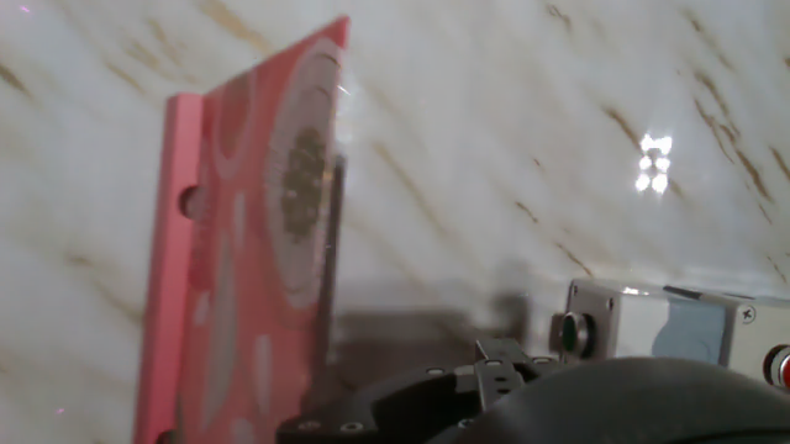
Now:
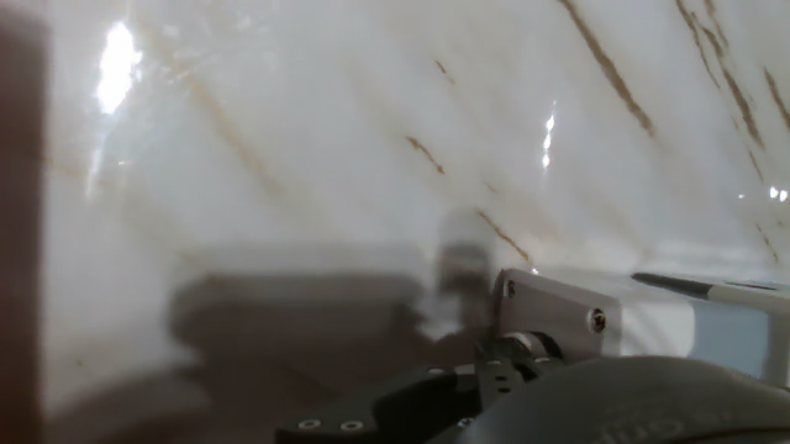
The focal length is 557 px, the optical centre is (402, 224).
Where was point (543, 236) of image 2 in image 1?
[601, 259]
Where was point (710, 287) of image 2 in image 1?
[701, 294]
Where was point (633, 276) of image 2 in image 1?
[665, 287]
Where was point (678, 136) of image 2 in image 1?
[700, 196]
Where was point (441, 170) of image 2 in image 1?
[536, 221]
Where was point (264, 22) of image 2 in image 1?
[440, 146]
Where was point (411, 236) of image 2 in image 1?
[517, 257]
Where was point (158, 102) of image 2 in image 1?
[389, 189]
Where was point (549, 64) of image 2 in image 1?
[605, 156]
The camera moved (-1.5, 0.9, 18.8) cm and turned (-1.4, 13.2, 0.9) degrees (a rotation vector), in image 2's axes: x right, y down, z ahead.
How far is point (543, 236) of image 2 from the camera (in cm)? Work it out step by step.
Same point in image 1: (601, 259)
Lens distortion: small
With the camera's turn undone = (601, 259) rotated by (1.4, -13.2, -0.9) degrees = (465, 242)
Shift in x = 465 − 543 = -78 px
Pixels from centre = 465 − 402 = 63 px
Depth = (focal length × move right − pixels from centre × move ahead) ÷ shift = (557 × (-1.5) − 63 × 18.8) ÷ (-78) = (-835.5 − 1184.4) ÷ (-78) = -2019.9 ÷ (-78) = 25.9 cm
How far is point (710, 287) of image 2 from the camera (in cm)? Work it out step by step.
Same point in image 1: (701, 294)
Lens distortion: small
With the camera's turn undone = (701, 294) rotated by (1.4, -13.2, -0.9) degrees = (552, 271)
Shift in x = 552 − 710 = -158 px
Pixels from centre = 552 − 402 = 150 px
Depth = (focal length × move right − pixels from centre × move ahead) ÷ shift = (557 × (-1.5) − 150 × 18.8) ÷ (-158) = (-835.5 − 2820) ÷ (-158) = -3655.5 ÷ (-158) = 23.1 cm
